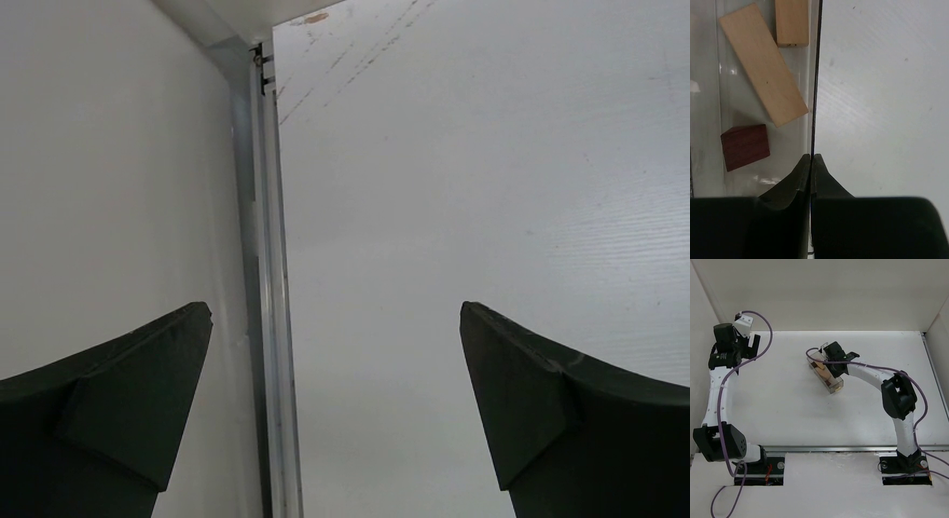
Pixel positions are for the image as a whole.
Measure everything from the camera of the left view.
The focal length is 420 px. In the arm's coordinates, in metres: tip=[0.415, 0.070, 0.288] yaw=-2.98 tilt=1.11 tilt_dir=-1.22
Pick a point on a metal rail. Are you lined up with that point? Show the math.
Metal rail: pixel (259, 216)
Going straight down, the gripper lands at: (443, 330)
Offset right in the picture ≈ -0.222 m
Offset up in the picture ≈ 0.146 m
Picture right, in the arm's axes = (cos(yaw), sin(yaw)) = (cos(-2.98), sin(-2.98)) = (-0.987, -0.161)
Picture up, in the arm's axes = (-sin(yaw), cos(yaw)) = (0.161, -0.987)
Move = offset right · picture right + offset up · picture up = -0.222 · (-0.987, -0.161) + 0.146 · (0.161, -0.987) = (0.243, -0.108) m
Goal = tip + move = (0.415, 0.070) + (0.243, -0.108) = (0.658, -0.038) m
Distance to move = √(0.243² + (-0.108)²) = 0.266 m
Lined up (within 0.02 m)? 0.266 ≥ 0.02, so no
